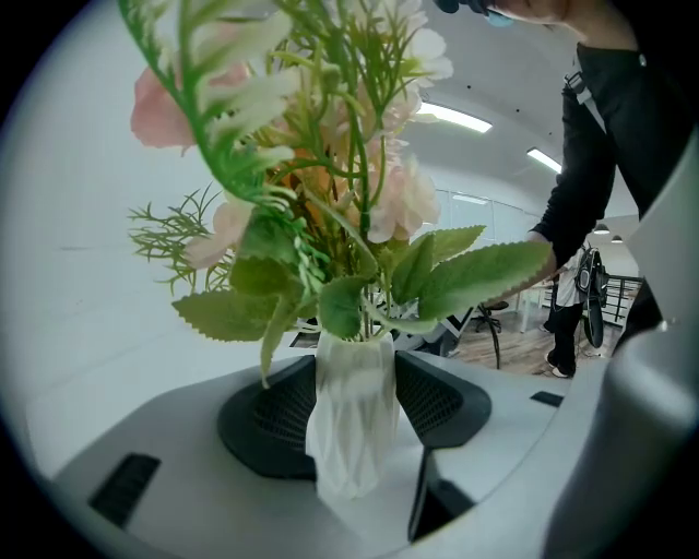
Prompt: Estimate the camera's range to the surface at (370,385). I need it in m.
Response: It's about 0.086 m away.

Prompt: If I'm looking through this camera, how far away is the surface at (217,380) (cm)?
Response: The camera is 4.6 cm from the surface at (217,380).

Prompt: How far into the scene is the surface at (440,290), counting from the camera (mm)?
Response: It's 73 mm away.

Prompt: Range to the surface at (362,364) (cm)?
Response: I'd say 8.8 cm.

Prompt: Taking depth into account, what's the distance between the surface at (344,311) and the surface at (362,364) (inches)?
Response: Best guess: 1.3 in.

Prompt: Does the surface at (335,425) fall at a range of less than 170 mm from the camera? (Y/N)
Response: Y

